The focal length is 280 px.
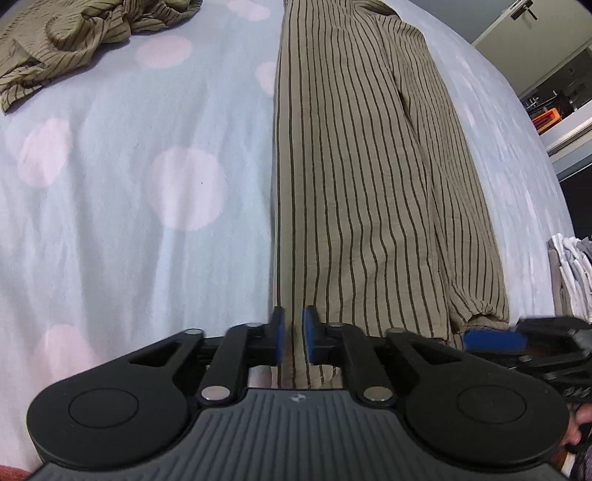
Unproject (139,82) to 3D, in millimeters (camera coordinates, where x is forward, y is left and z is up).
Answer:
(206, 158, 165)

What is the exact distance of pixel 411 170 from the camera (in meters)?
0.292

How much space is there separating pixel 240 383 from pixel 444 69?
2.342ft

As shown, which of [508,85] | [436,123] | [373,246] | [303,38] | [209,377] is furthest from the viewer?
[508,85]

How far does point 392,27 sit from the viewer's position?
398mm

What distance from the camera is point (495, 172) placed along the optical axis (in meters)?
0.400

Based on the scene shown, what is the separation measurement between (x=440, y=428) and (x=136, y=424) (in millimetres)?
67

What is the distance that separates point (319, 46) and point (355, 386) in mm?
400

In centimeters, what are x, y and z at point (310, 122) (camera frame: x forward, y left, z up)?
(25.9, -1.4, 12.5)

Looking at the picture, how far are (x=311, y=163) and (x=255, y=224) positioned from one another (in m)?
0.080

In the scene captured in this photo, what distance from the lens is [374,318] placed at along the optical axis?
0.219m

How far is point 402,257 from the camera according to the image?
0.801 feet

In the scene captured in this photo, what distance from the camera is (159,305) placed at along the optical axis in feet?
0.555

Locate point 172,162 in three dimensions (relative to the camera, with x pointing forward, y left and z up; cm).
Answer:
(19.9, 10.1, 6.8)

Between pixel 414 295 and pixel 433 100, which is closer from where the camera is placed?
pixel 414 295

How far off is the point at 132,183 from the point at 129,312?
0.098 m

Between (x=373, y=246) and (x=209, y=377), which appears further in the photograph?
(x=373, y=246)

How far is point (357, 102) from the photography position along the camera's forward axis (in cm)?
29.5

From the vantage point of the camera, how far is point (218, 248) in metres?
0.196

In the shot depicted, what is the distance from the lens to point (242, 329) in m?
0.094

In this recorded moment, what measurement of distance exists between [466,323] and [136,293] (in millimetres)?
301

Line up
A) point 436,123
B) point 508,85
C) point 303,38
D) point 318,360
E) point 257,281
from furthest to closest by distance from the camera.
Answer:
point 508,85
point 436,123
point 303,38
point 257,281
point 318,360

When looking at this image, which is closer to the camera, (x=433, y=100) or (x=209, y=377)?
(x=209, y=377)
